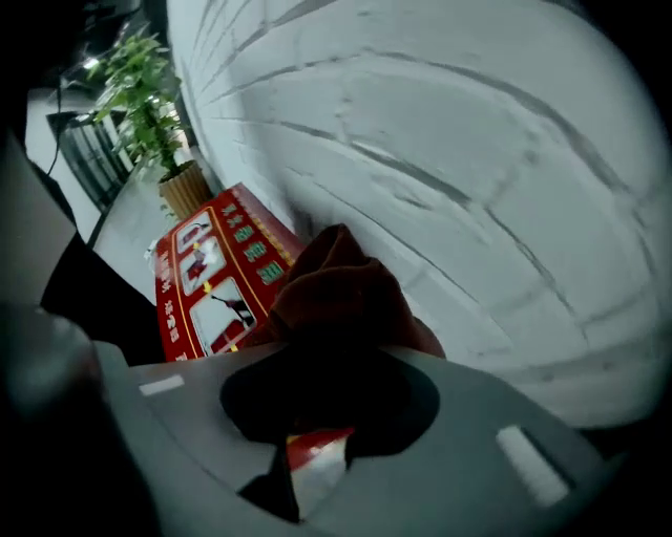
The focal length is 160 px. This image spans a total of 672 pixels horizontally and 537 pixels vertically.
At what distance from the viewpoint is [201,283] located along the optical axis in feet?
0.44

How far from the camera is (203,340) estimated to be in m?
0.11

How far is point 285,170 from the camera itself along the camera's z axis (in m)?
0.21

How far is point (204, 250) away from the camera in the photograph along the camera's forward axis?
0.16 metres

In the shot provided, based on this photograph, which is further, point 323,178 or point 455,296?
point 323,178

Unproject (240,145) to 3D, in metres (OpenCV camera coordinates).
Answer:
(-0.233, -0.294, 0.296)

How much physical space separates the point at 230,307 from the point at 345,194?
0.495ft

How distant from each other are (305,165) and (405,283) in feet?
0.58

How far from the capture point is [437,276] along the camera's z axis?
122 millimetres

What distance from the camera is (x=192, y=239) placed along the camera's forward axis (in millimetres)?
169

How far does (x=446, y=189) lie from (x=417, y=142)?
1.31 inches

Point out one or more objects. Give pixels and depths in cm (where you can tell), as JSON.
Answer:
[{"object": "box", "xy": [215, 267], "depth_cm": 14.3}, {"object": "dark reddish-brown cloth", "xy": [341, 294]}]

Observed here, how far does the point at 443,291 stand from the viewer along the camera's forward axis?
124mm

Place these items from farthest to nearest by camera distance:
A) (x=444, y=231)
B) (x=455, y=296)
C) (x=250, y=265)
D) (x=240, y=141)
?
1. (x=240, y=141)
2. (x=250, y=265)
3. (x=455, y=296)
4. (x=444, y=231)

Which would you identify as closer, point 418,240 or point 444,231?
point 444,231

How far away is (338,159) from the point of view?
0.420 feet

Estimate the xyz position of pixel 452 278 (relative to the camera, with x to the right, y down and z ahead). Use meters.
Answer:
(0.093, 0.010, 0.111)

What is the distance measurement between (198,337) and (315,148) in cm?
21.1
